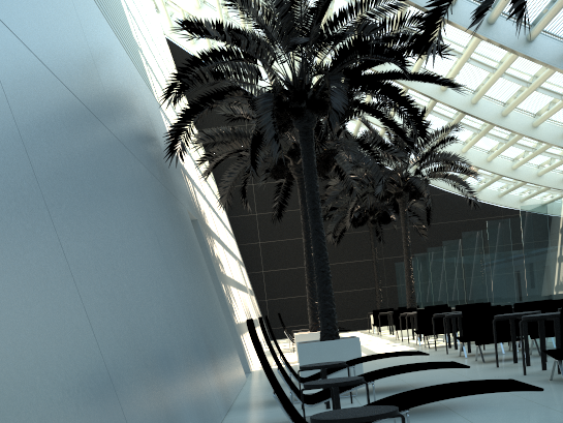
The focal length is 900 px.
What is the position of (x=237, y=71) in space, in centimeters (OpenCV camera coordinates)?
(-65, -202, 1432)

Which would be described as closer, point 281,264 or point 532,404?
point 532,404

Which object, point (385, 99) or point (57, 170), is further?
point (385, 99)

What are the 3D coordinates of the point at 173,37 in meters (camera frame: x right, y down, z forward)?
(-4.44, -6.93, 39.94)

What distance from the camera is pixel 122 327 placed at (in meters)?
6.33

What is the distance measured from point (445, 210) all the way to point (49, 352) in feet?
119

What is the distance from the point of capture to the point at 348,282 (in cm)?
3934

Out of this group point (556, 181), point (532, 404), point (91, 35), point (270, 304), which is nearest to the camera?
point (532, 404)

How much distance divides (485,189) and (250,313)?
50.0 ft

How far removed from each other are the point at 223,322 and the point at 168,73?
1603 cm

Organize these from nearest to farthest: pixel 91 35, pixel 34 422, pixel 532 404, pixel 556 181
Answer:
pixel 34 422 → pixel 532 404 → pixel 91 35 → pixel 556 181

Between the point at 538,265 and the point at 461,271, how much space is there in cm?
853

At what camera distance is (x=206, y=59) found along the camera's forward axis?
14938mm

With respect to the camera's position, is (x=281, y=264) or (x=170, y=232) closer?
(x=170, y=232)

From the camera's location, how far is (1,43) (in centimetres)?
598

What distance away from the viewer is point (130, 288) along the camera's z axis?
288 inches

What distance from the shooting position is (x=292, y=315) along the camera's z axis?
3918 centimetres

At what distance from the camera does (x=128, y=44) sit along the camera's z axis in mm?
17015

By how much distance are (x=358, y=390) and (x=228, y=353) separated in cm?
312

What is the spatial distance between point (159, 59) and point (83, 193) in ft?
69.7

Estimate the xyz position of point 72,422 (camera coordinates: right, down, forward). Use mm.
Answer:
(-989, 981, 4188)

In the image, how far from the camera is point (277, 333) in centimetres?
3912

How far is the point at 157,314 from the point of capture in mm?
8238
